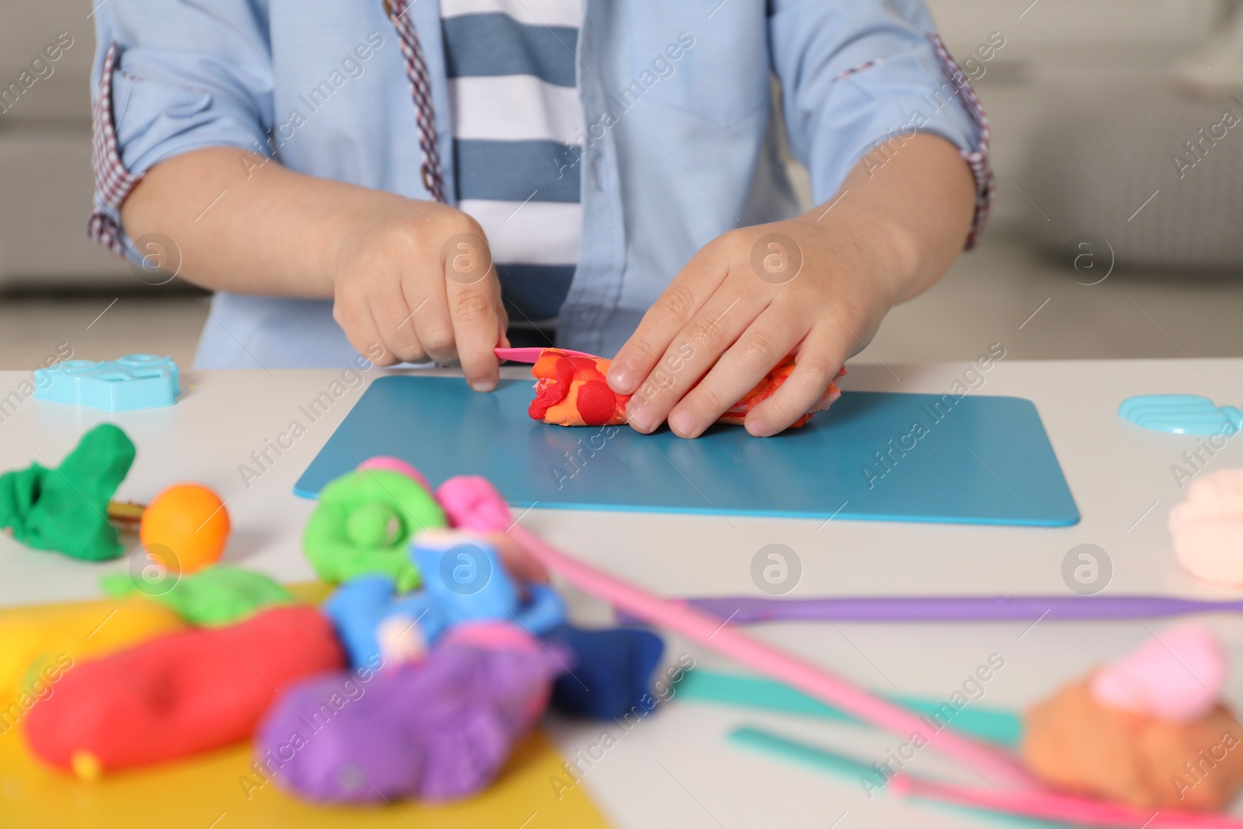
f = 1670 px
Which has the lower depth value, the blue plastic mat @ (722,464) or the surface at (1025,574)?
The surface at (1025,574).
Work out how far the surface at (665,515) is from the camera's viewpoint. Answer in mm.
494 millimetres.
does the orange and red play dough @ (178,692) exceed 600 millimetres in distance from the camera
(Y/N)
N.
